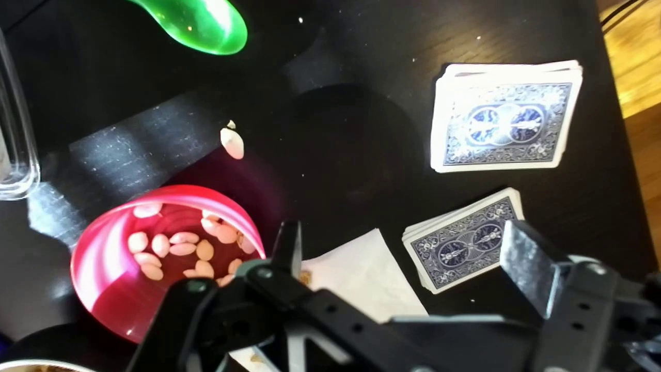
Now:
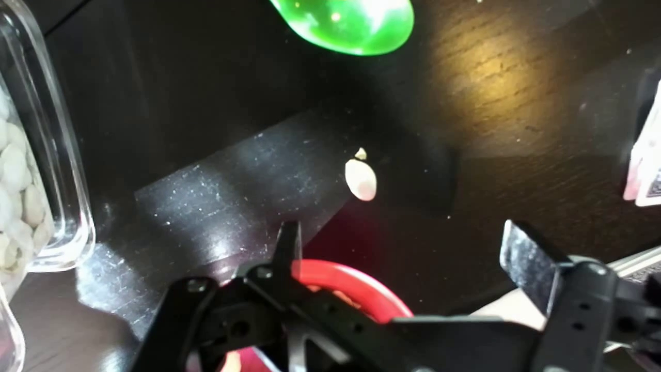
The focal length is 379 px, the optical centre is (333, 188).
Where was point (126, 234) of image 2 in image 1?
[64, 176]
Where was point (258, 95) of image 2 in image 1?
[154, 80]
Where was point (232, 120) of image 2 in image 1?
[137, 96]
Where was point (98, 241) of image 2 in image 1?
[43, 180]
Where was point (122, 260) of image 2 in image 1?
[62, 196]
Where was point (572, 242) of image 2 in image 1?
[398, 199]
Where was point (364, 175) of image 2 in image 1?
[235, 140]
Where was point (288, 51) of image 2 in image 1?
[172, 50]
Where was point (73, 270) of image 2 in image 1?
[24, 201]
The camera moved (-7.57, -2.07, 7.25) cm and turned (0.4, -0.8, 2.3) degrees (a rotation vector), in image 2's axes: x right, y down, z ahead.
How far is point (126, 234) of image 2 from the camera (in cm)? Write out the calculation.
Same point in image 1: (64, 176)
Lens distortion: small
Without the rotation = (64, 176) rotated by (-0.4, 0.8, -2.3) degrees = (72, 189)
Shift in x = 72 - 126 = -54 px
Pixels from centre = 72 - 333 = -261 px
Depth = (focal length · move right - pixels from centre · move ahead) / shift = (379 · (-7.57) - (-261) · 7.25) / (-54) = (-2869.03 - (-1892.25)) / (-54) = -976.78 / (-54) = 18.1 cm
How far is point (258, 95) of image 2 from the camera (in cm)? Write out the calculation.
Same point in image 1: (154, 80)
Lens distortion: small
Without the rotation = (154, 80) rotated by (-0.4, 0.8, -2.3) degrees = (157, 91)
Shift in x = 157 - 258 = -101 px
Pixels from centre = 157 - 333 = -176 px
Depth = (focal length · move right - pixels from centre · move ahead) / shift = (379 · (-7.57) - (-176) · 7.25) / (-101) = (-2869.03 - (-1276)) / (-101) = -1593.03 / (-101) = 15.8 cm
